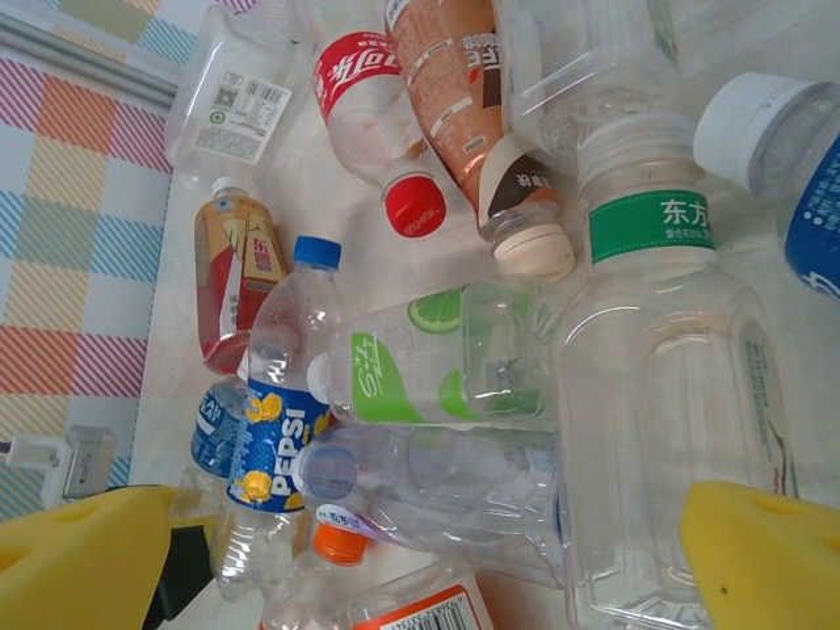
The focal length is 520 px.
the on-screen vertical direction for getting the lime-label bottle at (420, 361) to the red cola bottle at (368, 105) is up
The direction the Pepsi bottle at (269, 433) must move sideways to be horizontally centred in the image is right.
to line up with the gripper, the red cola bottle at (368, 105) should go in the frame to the right.
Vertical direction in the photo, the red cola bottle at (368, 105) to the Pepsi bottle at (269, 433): down.
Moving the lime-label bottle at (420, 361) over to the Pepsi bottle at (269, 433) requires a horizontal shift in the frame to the left.
